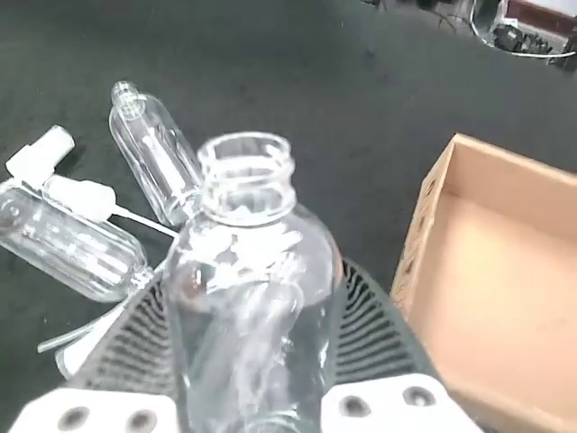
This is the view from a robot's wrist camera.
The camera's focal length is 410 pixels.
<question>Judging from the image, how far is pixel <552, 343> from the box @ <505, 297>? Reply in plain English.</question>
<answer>That's roughly 4.2 centimeters.</answer>
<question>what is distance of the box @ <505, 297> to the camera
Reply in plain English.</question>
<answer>Somewhere near 29.4 centimeters.</answer>
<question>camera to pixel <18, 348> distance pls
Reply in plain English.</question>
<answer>I'd say 24.1 centimeters.</answer>
